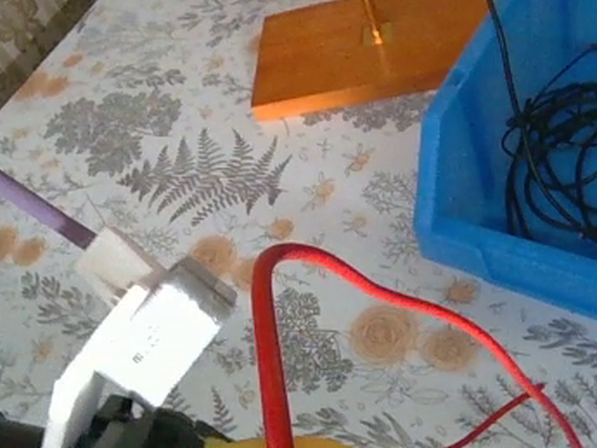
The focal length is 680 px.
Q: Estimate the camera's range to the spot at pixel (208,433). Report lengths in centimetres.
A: around 26 centimetres
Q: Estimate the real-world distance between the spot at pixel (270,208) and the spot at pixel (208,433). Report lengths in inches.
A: around 10 inches
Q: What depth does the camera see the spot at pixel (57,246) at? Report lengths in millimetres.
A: around 555 millimetres
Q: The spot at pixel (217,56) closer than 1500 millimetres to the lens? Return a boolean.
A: true
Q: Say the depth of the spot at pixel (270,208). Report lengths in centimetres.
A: around 51 centimetres
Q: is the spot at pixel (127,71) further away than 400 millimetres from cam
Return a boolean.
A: true
